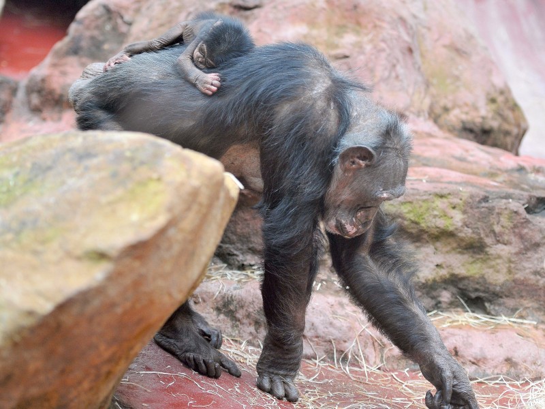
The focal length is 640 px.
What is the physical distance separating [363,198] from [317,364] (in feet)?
5.49

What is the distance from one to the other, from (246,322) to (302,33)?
3533 mm

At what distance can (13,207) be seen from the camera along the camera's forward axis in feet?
7.48

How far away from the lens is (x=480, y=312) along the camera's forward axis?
592 centimetres

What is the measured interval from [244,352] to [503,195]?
2786 millimetres

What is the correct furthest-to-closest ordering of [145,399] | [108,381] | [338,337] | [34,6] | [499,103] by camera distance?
[34,6] → [499,103] → [338,337] → [145,399] → [108,381]

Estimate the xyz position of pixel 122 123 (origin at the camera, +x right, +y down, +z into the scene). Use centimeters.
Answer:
(-102, -55, 439)

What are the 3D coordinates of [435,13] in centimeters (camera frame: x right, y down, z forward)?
(227, -266, 898)

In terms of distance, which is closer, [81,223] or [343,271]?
[81,223]

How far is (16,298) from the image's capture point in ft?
6.61

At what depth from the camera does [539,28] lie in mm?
15664

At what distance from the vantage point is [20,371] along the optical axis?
6.88 ft

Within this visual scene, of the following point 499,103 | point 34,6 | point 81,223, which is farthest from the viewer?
point 34,6

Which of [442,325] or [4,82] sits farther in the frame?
[4,82]

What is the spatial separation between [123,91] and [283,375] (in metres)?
2.20

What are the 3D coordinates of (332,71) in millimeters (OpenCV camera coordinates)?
(397, -882, 4293)

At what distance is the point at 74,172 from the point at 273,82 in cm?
201

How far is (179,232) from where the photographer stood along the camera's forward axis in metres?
2.26

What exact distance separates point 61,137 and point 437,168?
15.1 ft

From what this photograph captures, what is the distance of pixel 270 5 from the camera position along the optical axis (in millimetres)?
7586

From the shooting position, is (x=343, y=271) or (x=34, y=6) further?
(x=34, y=6)

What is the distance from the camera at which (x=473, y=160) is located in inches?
271

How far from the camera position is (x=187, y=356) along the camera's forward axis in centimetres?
442
